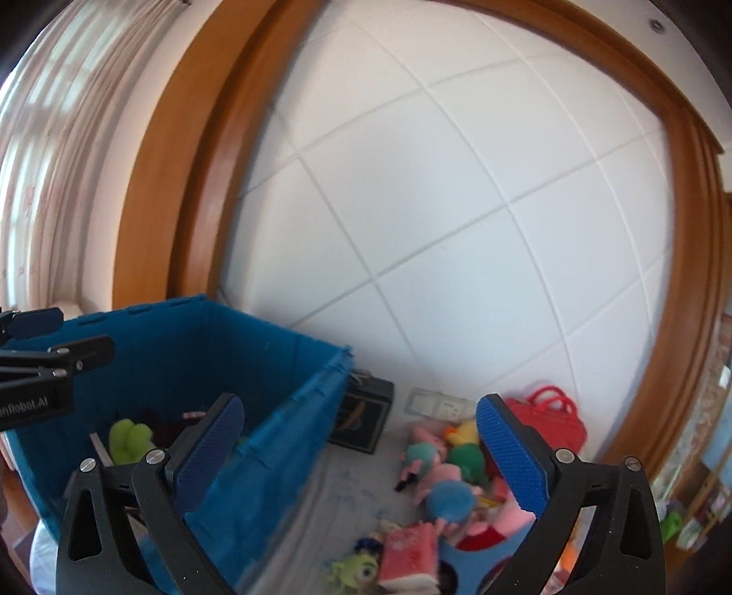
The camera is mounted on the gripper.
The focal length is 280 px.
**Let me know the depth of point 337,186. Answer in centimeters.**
About 69.6 cm

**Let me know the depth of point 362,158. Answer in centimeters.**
About 67.8 cm

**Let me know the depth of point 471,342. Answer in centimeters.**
About 71.6 cm

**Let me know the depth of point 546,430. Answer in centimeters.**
About 57.6 cm

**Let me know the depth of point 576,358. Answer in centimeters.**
About 67.2 cm

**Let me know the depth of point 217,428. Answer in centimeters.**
About 8.2 cm

